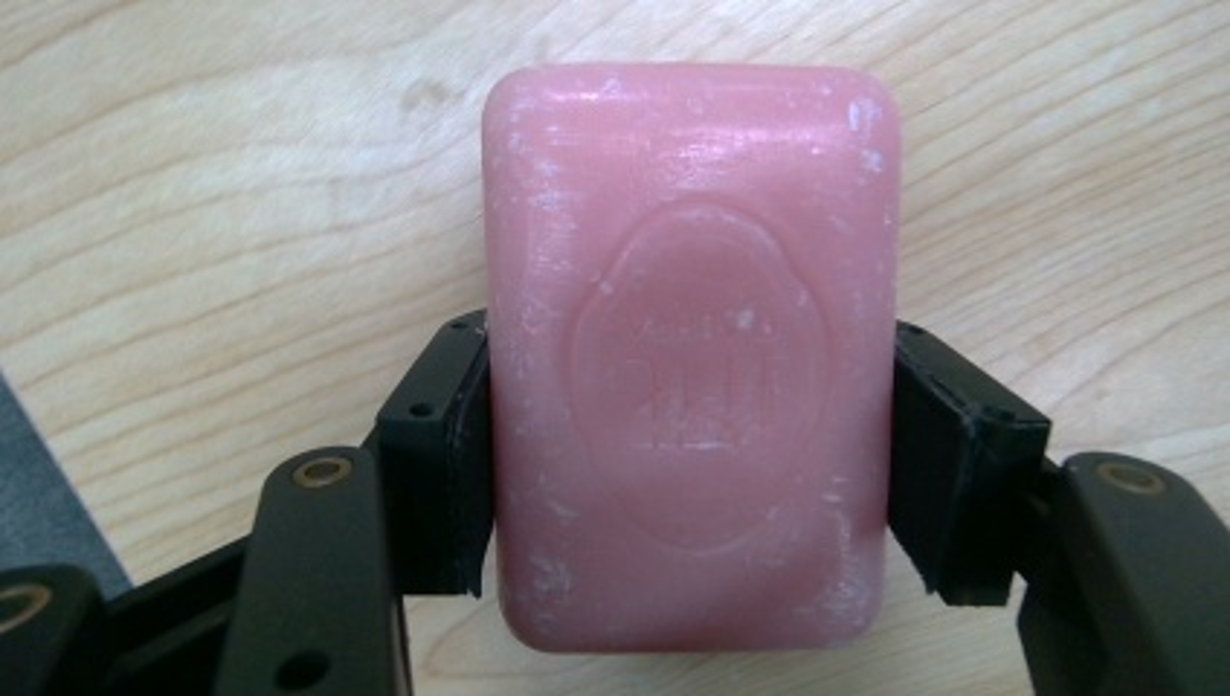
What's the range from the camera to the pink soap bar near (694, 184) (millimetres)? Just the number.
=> 65
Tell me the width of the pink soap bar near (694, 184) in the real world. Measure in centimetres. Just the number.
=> 4.5
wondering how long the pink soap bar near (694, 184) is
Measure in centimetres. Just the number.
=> 6.6
